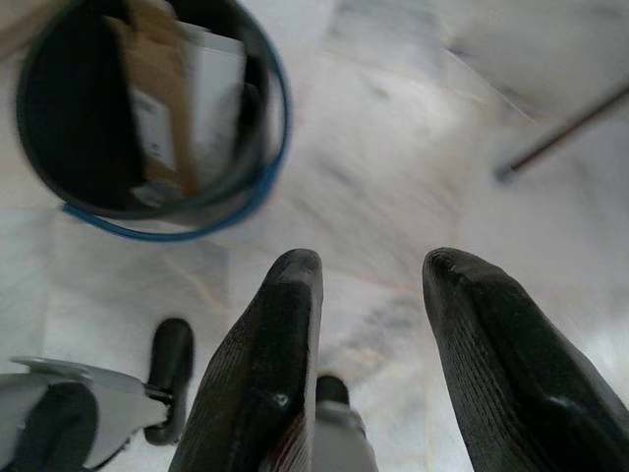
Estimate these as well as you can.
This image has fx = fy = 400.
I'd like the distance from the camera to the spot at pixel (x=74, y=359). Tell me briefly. Roughly 68.9 cm.
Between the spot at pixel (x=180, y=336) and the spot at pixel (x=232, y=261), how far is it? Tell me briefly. About 15.0 cm, straight-line.
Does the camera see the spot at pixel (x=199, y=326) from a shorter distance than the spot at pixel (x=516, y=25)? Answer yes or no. Yes.
